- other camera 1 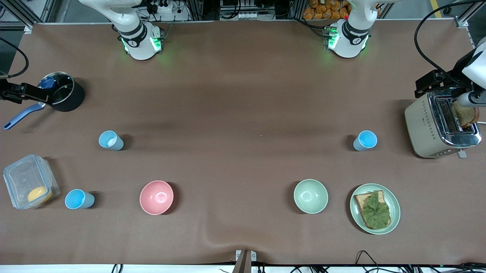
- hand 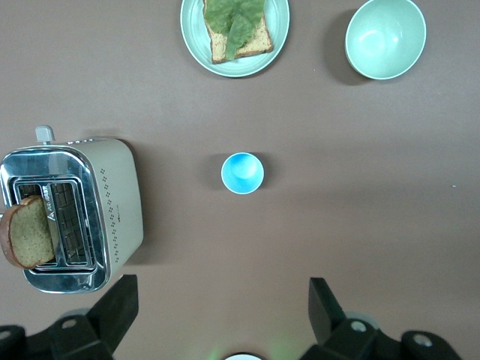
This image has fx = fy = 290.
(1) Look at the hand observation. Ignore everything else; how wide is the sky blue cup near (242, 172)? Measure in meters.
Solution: Around 0.084 m.
